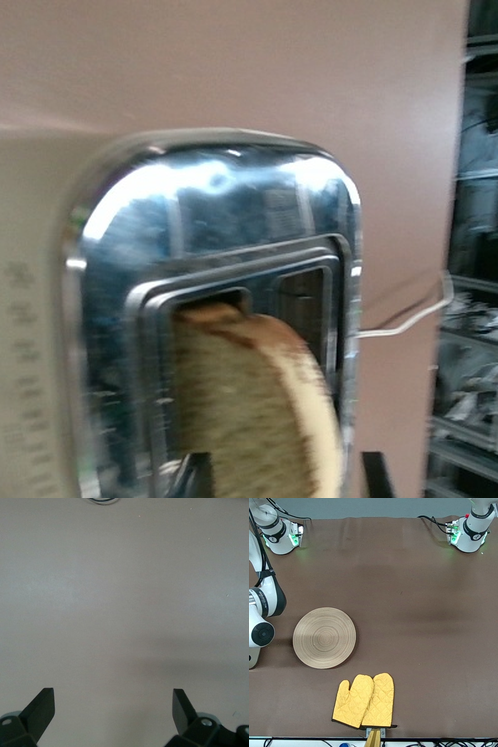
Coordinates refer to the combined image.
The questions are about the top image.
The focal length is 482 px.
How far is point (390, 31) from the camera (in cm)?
53.2
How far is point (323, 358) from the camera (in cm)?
24.7
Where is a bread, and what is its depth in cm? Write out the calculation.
Position in the image: (252, 447)
Endpoints: (177, 446), (336, 416)
Span in pixels = √((336 − 177)² + (446 − 416)²) = 162 px
Real span ≈ 6.0 cm
Depth = focal length × real span ÷ span in pixels = 482 × 6.0 ÷ 162 = 17.9 cm
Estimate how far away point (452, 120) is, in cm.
69.3
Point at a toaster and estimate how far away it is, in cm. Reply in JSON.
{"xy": [215, 235], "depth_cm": 16.7}
